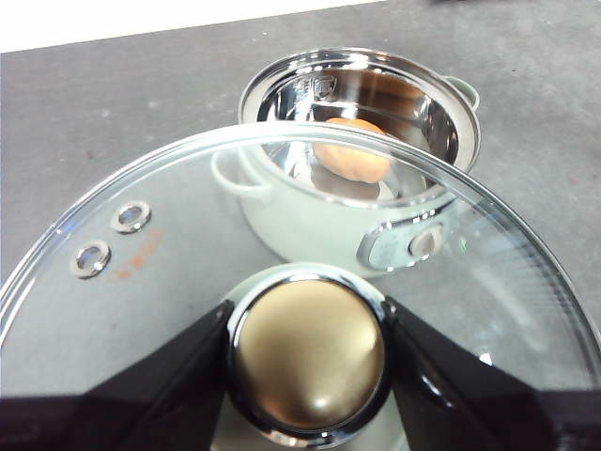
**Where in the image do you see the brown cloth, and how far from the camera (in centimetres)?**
not in the image

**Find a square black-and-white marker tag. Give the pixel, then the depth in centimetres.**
not in view

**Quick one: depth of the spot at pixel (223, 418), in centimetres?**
11.3 cm

